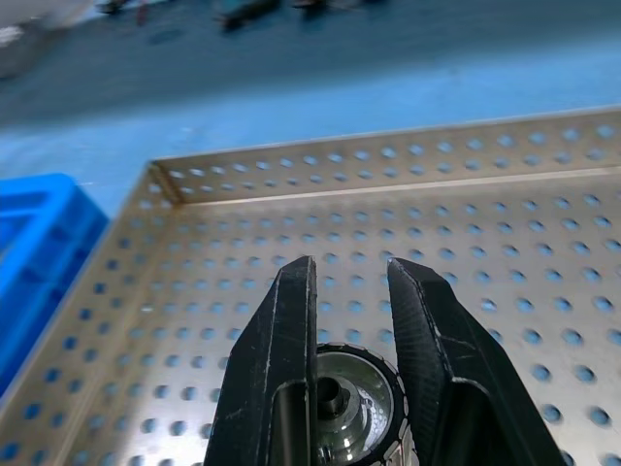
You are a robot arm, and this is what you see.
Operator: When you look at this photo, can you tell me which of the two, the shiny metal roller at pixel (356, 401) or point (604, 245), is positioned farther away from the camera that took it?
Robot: Point (604, 245).
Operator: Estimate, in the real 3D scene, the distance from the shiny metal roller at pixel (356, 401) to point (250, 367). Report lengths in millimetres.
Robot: Just about 33 mm.
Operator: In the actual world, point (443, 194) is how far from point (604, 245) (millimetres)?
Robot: Looks like 79 mm.
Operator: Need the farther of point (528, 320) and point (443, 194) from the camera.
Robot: Point (443, 194) is further.
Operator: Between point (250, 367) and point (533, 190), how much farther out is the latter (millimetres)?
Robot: Looks like 142 mm.
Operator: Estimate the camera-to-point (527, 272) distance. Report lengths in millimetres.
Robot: 178 mm from the camera.
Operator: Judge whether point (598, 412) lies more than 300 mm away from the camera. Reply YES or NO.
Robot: NO
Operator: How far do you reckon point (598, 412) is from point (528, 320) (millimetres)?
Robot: About 39 mm, straight-line.
